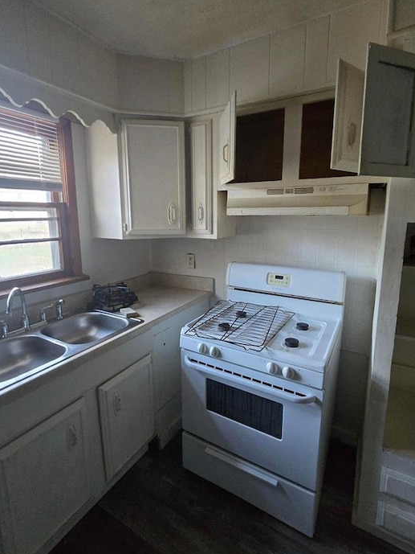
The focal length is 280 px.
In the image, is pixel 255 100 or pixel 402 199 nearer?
pixel 402 199

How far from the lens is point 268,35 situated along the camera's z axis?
1.43 metres

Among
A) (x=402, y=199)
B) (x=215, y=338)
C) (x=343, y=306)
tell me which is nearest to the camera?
(x=402, y=199)

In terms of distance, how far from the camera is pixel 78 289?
1881mm

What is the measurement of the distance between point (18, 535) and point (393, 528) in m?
1.59

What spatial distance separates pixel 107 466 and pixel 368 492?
1.28 m

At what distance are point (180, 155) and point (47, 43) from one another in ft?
2.81

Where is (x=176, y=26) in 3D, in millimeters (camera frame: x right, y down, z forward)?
(-159, -1301, 1367)

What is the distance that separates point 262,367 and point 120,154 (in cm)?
149

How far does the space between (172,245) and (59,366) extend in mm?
1376

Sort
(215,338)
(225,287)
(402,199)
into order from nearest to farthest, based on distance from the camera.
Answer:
(402,199) < (215,338) < (225,287)

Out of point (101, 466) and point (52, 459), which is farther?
point (101, 466)

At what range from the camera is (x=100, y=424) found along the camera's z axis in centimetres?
146

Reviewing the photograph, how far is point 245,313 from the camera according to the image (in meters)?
1.79

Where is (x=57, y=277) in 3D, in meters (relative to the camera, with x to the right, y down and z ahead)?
(-0.97, 0.00, 1.81)

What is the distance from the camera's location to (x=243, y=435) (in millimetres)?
1484

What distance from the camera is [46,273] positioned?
1.74 metres

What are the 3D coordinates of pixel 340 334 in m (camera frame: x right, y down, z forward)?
(0.78, 0.32, 1.68)

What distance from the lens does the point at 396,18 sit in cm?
97

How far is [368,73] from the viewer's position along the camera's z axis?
0.88 m

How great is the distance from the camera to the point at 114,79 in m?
1.60

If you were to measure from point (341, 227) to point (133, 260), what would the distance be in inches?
62.0

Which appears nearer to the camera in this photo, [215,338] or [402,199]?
[402,199]
